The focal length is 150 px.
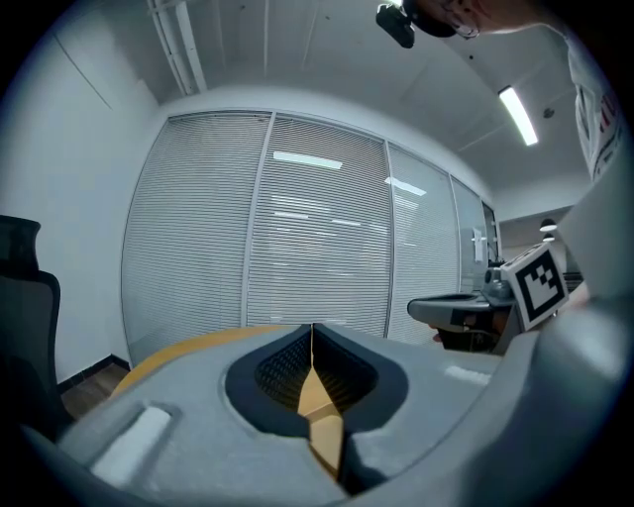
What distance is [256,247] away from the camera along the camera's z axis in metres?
0.921

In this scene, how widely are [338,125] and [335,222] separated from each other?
96.4 cm

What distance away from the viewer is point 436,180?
1.434 meters

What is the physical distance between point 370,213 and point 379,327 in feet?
3.059

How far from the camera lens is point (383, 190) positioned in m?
1.196

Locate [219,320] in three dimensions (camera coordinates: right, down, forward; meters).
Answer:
(-0.634, 0.448, 0.826)

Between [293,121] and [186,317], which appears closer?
[186,317]

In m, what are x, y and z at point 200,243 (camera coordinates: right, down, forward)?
(-0.762, -0.058, 0.839)

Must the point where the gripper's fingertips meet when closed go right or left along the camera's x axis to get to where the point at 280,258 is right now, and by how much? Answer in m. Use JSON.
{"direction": "left", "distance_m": 0.241}

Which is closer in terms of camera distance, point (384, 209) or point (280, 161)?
point (280, 161)

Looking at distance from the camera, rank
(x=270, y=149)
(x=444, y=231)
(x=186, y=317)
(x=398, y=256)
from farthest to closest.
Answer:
(x=444, y=231) → (x=398, y=256) → (x=270, y=149) → (x=186, y=317)

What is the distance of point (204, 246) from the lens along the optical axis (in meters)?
0.844

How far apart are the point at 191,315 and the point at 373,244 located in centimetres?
141.5

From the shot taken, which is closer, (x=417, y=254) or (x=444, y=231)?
(x=417, y=254)

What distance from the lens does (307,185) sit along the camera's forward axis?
103.5 centimetres

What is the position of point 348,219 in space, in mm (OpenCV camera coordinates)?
(236, -245, 1089)

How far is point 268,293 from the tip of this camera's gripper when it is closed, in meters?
0.895

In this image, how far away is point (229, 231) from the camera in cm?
88.9

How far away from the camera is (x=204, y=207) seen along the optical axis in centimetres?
85.9

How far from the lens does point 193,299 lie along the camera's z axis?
79.7 cm

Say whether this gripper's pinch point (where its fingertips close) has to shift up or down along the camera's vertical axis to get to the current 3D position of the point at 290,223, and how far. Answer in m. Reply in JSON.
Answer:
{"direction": "up", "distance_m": 0.247}

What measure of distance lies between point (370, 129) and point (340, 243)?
1.285 meters

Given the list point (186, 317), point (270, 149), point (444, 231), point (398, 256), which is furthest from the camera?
point (444, 231)

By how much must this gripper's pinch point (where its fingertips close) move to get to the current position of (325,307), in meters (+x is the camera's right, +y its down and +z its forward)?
(0.053, 0.333, 0.891)

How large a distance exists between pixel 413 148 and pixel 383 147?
1.716ft

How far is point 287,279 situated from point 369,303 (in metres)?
0.642

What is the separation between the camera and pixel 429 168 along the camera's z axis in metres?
1.423
